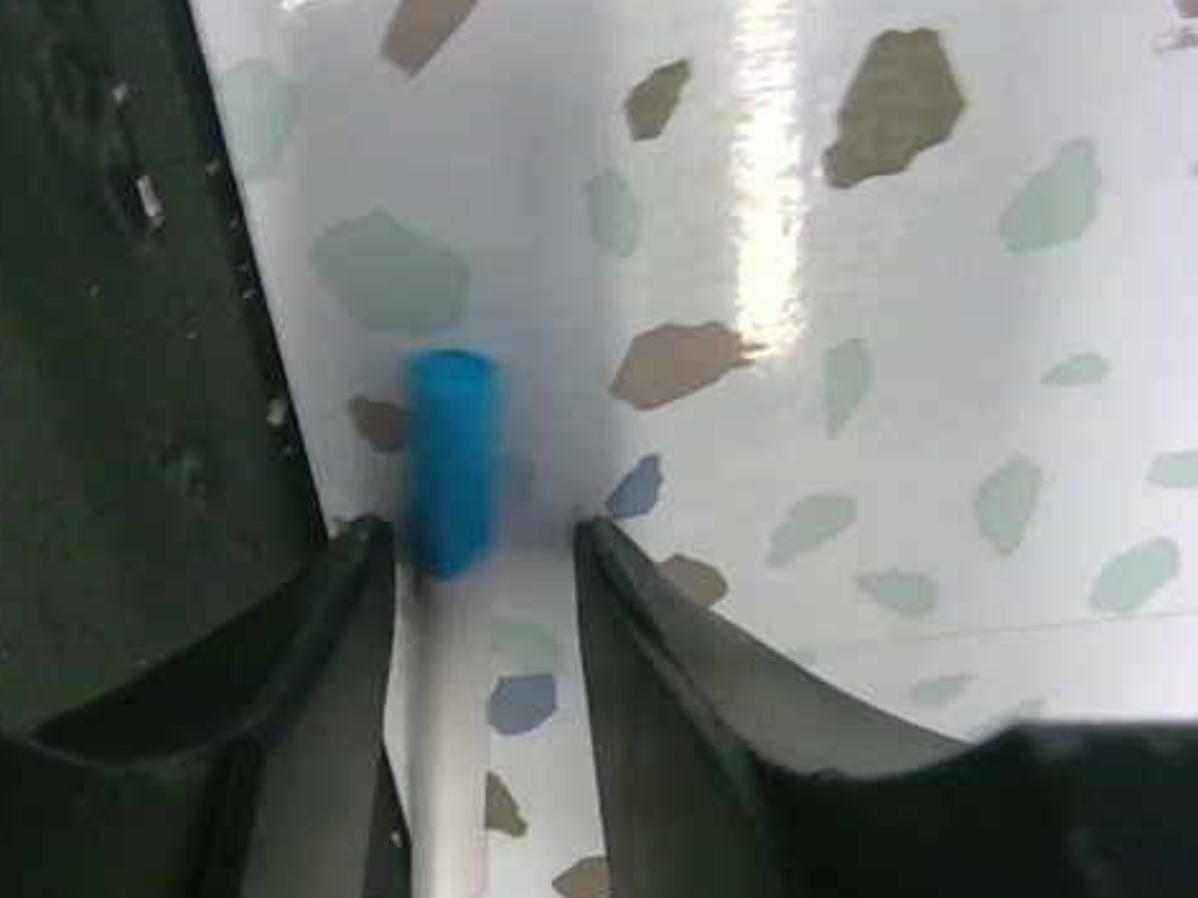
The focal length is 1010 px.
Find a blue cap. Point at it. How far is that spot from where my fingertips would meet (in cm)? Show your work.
Where the fingertips would meet: pixel (481, 535), depth ≈ 14.9 cm
Blue cap: pixel (451, 456), depth ≈ 13.8 cm
Ahead = object depth − fingertip depth = 13.8 − 14.9 = -1.1 cm
Right of the fingertips ≈ -0.4 cm
Down from the fingertips ≈ -1.2 cm
Total distance = √(ahead² + right² + down²) = √((-1.1)² + (-0.4)² + (-1.2)²) = 1.7 cm
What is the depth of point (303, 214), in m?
0.13
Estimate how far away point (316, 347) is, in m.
0.14
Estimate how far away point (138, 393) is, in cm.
13.6
